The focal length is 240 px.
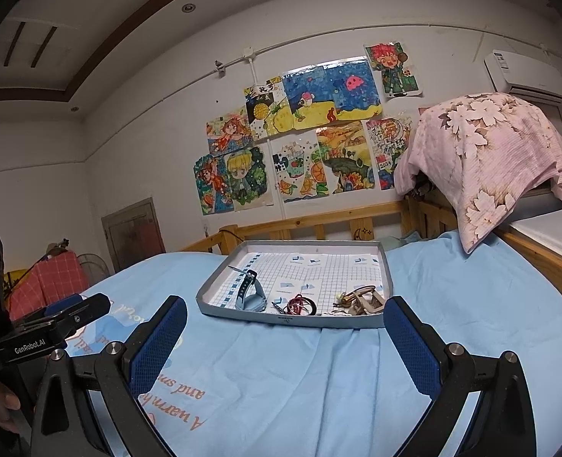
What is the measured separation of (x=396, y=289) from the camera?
0.37 m

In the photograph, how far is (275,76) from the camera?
45.32 inches

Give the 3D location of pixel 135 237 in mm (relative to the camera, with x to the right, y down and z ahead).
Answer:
(-1264, 79, 1761)

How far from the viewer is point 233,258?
0.56 m

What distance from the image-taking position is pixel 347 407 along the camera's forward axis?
0.594ft

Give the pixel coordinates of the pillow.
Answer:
(488, 156)

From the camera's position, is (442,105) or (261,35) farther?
(261,35)

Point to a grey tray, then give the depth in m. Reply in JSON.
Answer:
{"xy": [243, 313], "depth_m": 0.372}

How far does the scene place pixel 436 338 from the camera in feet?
0.21

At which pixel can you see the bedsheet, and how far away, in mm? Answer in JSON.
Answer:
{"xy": [320, 385], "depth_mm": 224}

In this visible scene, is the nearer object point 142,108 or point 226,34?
point 226,34

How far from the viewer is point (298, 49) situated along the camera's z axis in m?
1.07

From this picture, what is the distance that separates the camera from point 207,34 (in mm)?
1194

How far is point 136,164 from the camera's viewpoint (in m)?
1.59

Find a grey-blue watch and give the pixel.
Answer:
(248, 292)

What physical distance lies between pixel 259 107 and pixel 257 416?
1.36 meters

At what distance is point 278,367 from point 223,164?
1.27 metres

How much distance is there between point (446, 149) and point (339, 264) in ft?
1.26

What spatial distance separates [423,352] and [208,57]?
176.0 cm

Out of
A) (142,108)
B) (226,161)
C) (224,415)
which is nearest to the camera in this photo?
(224,415)

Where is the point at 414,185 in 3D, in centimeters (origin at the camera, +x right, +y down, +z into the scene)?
(53.0, -17.0, 81.4)
